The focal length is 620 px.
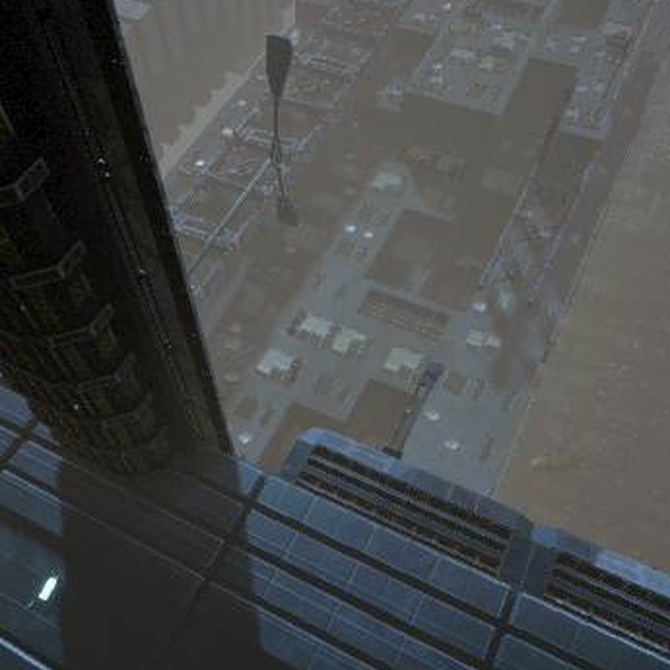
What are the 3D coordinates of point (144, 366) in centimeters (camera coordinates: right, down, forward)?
(-354, 62, 1120)

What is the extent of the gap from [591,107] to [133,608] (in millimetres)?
38737

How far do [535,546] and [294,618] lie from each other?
564cm

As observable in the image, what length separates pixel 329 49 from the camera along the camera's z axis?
4708 centimetres

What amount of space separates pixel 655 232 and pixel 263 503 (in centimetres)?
7145

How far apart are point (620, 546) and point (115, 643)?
49.9 m

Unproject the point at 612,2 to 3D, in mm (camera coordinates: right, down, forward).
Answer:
(17709, -21084, 46819)

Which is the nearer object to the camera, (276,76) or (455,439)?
(276,76)

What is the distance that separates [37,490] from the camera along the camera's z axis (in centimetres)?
1386

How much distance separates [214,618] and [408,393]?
21.2 m

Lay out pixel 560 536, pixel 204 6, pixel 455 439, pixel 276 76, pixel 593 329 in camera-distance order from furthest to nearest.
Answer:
pixel 593 329 → pixel 204 6 → pixel 455 439 → pixel 276 76 → pixel 560 536

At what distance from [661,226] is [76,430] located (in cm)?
7504

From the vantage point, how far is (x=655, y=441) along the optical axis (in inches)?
2257

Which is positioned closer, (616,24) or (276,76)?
(276,76)

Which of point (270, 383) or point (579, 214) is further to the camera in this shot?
point (579, 214)

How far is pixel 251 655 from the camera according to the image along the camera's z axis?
12.1 meters

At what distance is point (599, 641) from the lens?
1241 cm

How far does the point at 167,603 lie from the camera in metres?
12.6

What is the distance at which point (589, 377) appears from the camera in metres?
62.9

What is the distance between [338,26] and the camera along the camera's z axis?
4675 centimetres

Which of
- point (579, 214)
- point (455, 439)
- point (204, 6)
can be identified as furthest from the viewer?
point (204, 6)

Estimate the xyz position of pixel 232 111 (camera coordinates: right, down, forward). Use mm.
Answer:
(-7431, -15095, 45373)

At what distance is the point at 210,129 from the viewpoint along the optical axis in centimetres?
4430
